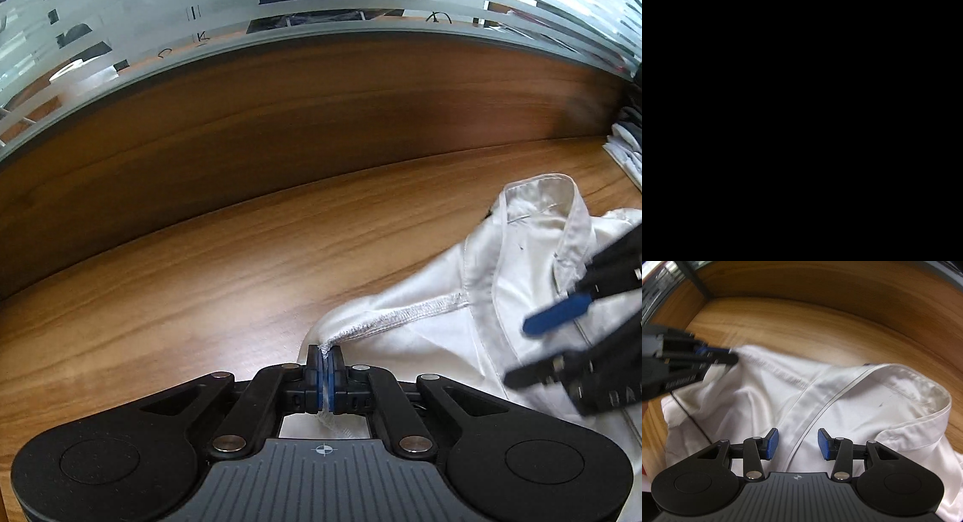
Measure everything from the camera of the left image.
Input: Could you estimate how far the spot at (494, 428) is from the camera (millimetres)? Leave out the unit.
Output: 58
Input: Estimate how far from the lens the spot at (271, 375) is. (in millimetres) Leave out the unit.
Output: 95
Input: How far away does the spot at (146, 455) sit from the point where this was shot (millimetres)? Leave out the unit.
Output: 49
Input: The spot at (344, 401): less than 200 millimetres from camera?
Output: yes
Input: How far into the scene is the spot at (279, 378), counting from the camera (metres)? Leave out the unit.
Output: 0.093
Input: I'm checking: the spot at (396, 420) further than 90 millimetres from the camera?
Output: no
